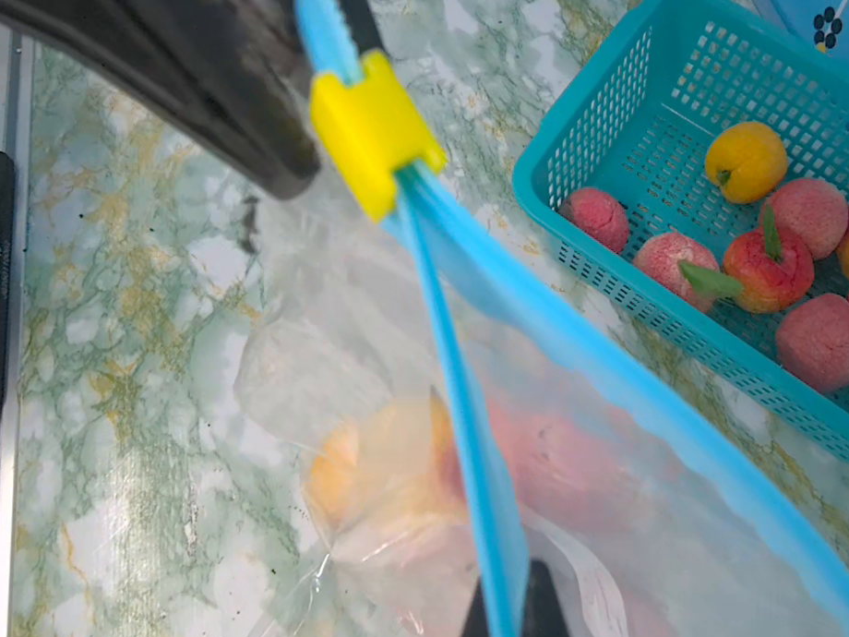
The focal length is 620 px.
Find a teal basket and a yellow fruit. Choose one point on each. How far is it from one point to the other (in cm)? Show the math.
Teal basket: at (692, 67), depth ~ 56.5 cm
Yellow fruit: at (747, 156), depth ~ 52.1 cm
Difference in the image plane ~ 8.7 cm
Depth difference = 56.5 - 52.1 = 4.4 cm
Distance = sqrt(difference in the image plane**2 + depth difference**2) = sqrt(8.7**2 + 4.4**2) = 9.7 cm
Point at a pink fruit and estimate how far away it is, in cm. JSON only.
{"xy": [821, 337], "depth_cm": 44.7}
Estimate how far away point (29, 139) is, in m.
0.509
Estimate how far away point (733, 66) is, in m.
0.542
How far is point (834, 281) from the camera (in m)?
0.524
